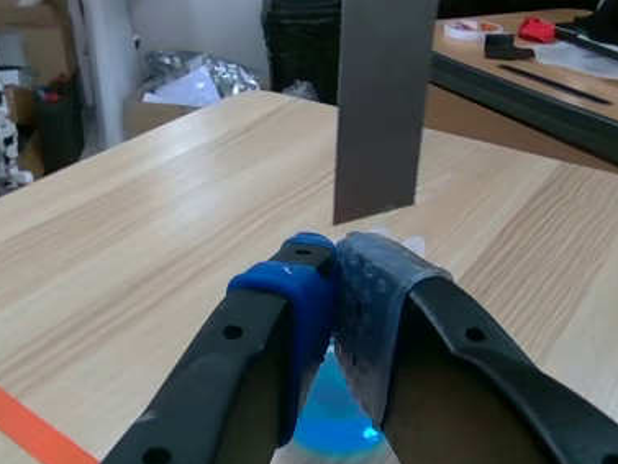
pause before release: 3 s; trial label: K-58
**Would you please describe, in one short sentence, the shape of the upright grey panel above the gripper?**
The grey panel looks flat and rectangular.

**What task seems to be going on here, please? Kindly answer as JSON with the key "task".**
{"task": "grasping or handling a container of blue liquid with the gripper"}

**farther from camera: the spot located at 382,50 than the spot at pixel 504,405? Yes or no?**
yes

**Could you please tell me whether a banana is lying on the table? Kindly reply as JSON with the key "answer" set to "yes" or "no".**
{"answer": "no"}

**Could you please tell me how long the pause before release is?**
3 seconds

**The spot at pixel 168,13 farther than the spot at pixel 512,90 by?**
71.0 in

